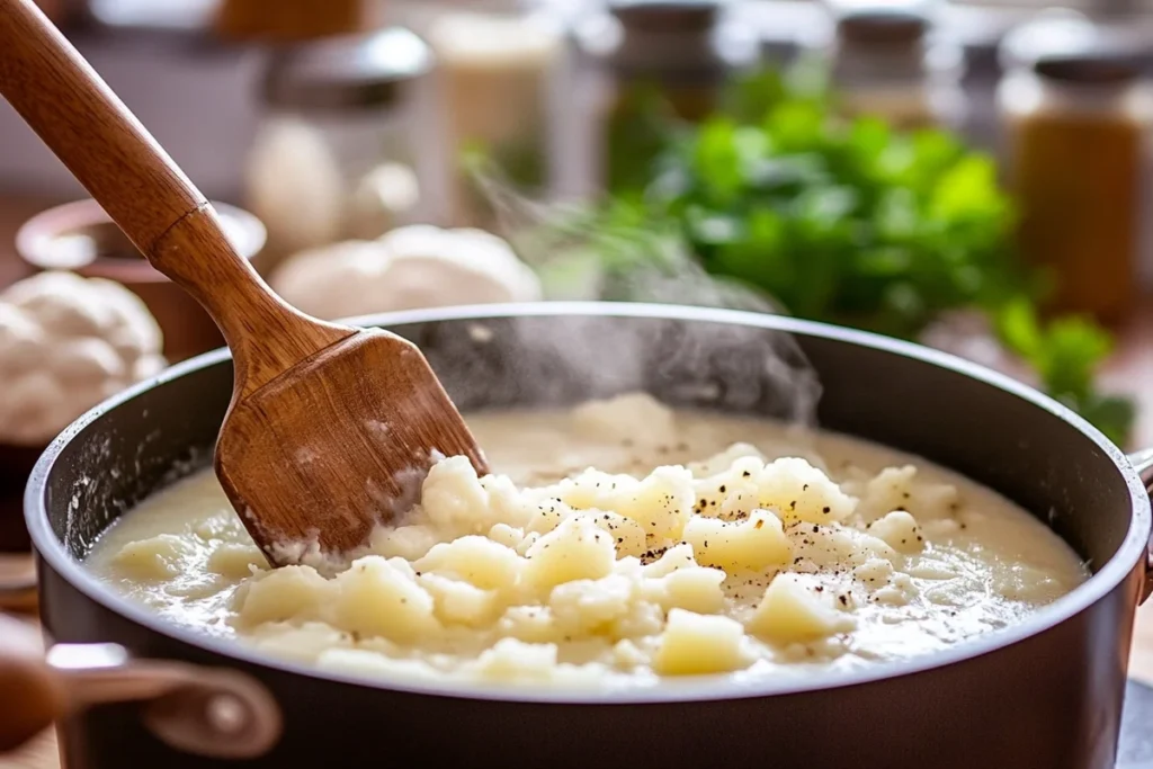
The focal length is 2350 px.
The width across the glass jar at column 341, row 141 works out to 0.10 m.
The longest visible dimension of the jar lid at column 345, row 70 is 0.09 m.
From one end to the other, the glass jar at column 341, row 141 is roughly 0.14 m.
